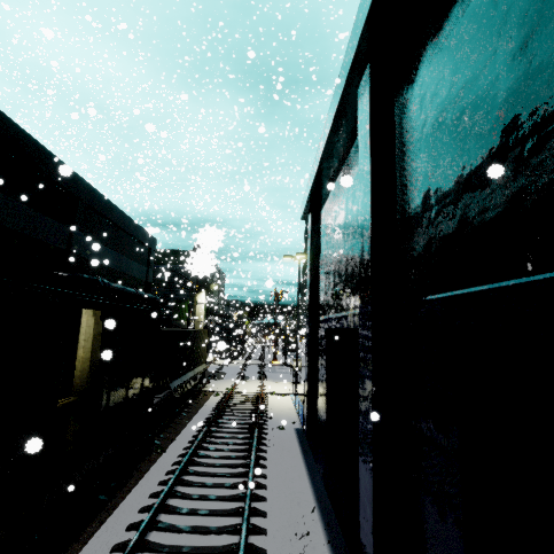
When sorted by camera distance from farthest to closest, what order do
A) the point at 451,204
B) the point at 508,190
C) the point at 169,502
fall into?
1. the point at 169,502
2. the point at 451,204
3. the point at 508,190

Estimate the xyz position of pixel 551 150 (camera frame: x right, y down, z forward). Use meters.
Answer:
(2.39, -1.11, 3.19)

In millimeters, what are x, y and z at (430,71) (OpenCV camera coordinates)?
(2413, -3237, 5660)

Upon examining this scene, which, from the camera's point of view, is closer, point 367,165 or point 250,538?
point 367,165

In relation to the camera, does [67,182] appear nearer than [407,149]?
No

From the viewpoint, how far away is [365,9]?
254 inches

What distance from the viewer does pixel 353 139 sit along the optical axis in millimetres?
10608

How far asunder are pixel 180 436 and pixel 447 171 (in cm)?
1449

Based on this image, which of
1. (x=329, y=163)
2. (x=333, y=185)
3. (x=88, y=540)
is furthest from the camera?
(x=329, y=163)

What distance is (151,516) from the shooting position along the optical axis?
27.2 ft

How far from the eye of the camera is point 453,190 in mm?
4864

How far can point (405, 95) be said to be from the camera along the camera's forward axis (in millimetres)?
6725

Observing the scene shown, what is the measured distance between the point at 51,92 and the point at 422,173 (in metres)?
8.57

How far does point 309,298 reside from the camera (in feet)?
55.1

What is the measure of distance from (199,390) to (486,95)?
78.9 feet

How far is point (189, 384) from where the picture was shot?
21.4m

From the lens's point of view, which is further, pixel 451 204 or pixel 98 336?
pixel 98 336

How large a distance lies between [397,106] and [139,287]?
75.0 ft

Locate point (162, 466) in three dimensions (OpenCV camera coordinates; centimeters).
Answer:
(-368, 603, 1199)

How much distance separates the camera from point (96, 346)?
13.6 metres

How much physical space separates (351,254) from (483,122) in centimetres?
662

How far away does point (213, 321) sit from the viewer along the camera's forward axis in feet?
209

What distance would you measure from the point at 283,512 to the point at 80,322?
376 inches
